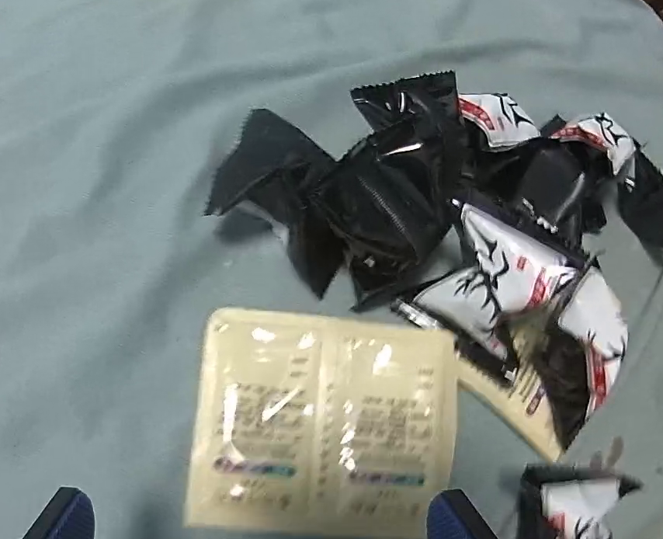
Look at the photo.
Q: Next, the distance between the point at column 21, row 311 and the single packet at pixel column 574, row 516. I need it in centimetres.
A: About 21.5 cm, straight-line.
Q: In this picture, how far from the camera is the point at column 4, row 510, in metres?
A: Somewhere near 0.122 m.
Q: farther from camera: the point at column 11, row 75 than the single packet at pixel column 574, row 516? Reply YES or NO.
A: YES
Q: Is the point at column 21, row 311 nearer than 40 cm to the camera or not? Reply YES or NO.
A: YES
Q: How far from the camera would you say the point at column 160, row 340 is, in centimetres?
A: It's 15.9 cm away.
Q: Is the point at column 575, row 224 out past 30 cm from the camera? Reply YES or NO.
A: NO
